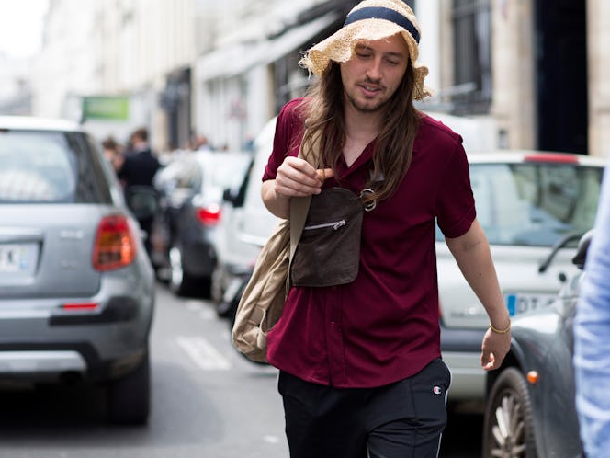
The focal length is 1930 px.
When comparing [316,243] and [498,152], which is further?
[498,152]

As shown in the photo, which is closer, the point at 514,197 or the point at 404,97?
the point at 404,97

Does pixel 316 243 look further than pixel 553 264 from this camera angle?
No

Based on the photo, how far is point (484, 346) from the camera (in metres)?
5.18

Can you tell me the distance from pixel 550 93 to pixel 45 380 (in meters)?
19.7

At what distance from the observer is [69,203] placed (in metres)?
9.50

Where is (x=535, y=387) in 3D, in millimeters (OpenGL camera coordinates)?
(837, -577, -7028)

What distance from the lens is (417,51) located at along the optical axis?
191 inches

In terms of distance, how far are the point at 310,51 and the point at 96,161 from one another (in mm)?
5252

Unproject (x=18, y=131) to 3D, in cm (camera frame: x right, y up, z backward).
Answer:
(-147, 50, -995)

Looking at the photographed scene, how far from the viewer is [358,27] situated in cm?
484

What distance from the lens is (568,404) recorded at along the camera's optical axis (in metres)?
6.38

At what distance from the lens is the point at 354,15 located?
16.2 feet

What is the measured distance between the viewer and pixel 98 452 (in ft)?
30.2

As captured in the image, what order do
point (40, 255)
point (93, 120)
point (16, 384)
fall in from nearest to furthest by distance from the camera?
point (40, 255) < point (16, 384) < point (93, 120)

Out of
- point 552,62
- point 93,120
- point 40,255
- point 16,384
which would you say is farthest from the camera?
point 93,120

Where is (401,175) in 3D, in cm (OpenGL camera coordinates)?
(24, 13, -482)

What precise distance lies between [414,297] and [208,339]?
1109 centimetres

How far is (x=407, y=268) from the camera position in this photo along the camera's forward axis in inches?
192

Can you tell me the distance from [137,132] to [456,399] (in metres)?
16.8

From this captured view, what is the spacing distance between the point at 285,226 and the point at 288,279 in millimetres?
139

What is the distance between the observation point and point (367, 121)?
498cm

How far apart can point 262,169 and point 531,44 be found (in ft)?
50.3
